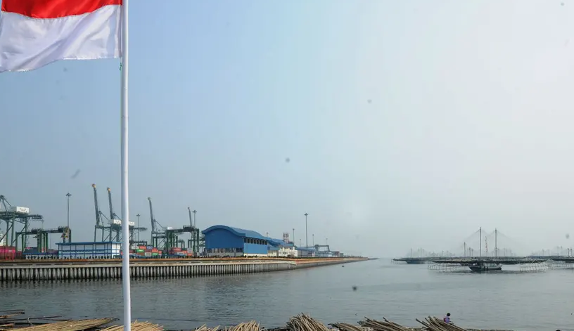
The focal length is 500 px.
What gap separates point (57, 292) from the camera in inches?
2170

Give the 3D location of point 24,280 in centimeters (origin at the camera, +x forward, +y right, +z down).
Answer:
(7114, -3996, 1752)

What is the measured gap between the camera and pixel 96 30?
7165 mm

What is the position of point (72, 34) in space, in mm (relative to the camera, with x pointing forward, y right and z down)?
(7106, -3143, -1915)

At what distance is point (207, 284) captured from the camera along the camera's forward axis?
2873 inches

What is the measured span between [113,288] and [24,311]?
2339 cm

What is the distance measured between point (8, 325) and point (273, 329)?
51.7ft

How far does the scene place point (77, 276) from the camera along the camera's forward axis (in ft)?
248

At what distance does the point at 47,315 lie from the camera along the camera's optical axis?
36149 mm

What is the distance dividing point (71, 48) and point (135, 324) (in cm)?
2120

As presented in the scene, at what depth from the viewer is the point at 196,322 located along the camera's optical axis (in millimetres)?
33656

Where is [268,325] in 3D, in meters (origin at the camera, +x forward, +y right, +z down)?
(32.47, -1.28, 10.66)

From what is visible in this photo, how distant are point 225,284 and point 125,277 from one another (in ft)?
229

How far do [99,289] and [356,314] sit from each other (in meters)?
34.3

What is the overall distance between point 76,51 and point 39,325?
23.2 m

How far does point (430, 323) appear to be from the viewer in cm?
2470

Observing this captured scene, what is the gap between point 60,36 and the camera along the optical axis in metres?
7.08

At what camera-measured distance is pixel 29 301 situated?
45345mm
